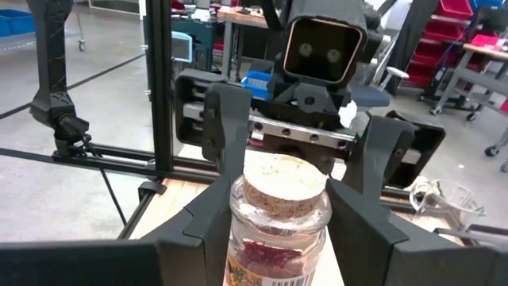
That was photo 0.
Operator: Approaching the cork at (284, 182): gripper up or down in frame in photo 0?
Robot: up
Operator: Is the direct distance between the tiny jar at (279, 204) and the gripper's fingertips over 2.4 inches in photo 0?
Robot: no
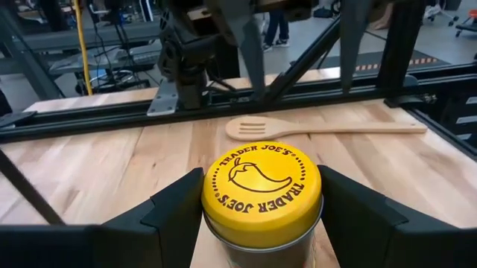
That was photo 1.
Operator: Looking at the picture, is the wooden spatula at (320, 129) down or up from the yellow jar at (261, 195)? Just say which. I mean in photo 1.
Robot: up
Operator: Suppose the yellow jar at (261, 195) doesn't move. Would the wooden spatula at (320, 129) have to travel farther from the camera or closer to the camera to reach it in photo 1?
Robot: closer
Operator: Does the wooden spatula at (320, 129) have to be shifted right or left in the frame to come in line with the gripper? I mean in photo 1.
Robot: left
